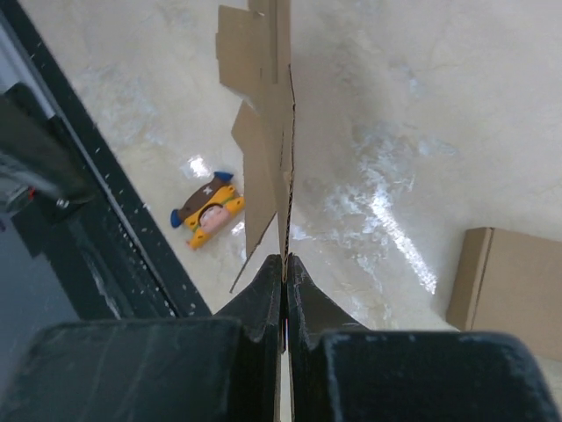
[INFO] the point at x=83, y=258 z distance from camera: 44 centimetres
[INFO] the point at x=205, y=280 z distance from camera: 42 centimetres
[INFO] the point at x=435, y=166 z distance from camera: 38 centimetres
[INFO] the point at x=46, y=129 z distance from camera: 46 centimetres
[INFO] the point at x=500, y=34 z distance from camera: 38 centimetres
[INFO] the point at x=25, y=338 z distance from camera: 45 centimetres
